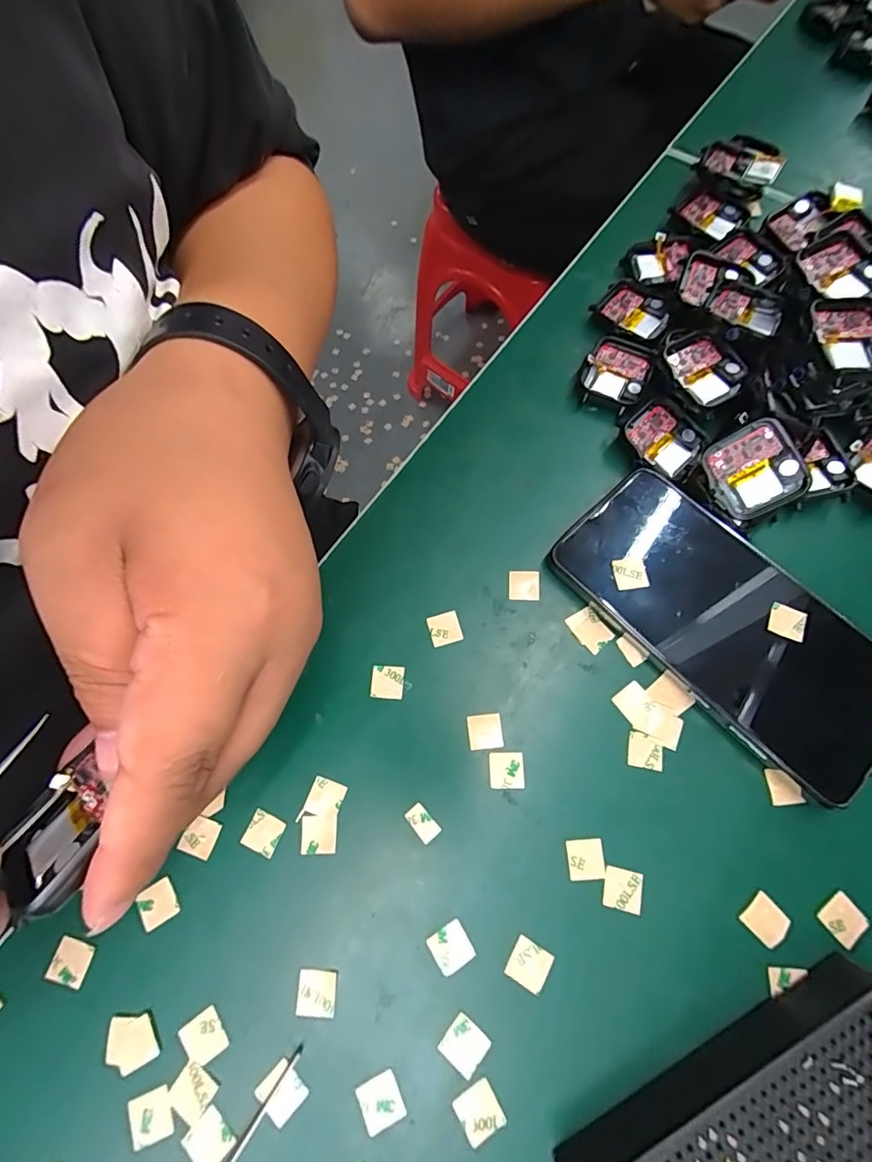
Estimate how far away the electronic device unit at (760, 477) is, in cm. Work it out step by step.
Endpoints: (710, 497), (798, 450)
Actual size ≈ 4.9 cm
Size in pixels = √((798 − 710)² + (497 − 450)²) = 100 px
Focal length ≈ 480 px
Depth = focal length × actual size ÷ size in pixels = 480 × 4.9 ÷ 100 = 23.5 cm
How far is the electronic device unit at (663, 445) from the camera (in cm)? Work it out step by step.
Endpoints: (638, 411), (691, 468)
Actual size ≈ 4.2 cm
Size in pixels = √((691 − 638)² + (468 − 411)²) = 78 px
Depth = focal length × actual size ÷ size in pixels = 480 × 4.2 ÷ 78 = 25.8 cm
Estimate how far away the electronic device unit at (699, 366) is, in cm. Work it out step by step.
Endpoints: (672, 339), (732, 399)
Actual size ≈ 4.5 cm
Size in pixels = √((732 − 672)² + (399 − 339)²) = 85 px
Depth = focal length × actual size ÷ size in pixels = 480 × 4.5 ÷ 85 = 25.4 cm
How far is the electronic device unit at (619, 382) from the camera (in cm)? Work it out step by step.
Endpoints: (625, 342), (601, 406)
Actual size ≈ 4.0 cm
Size in pixels = √((625 − 601)² + (406 − 342)²) = 68 px
Depth = focal length × actual size ÷ size in pixels = 480 × 4.0 ÷ 68 = 28.2 cm
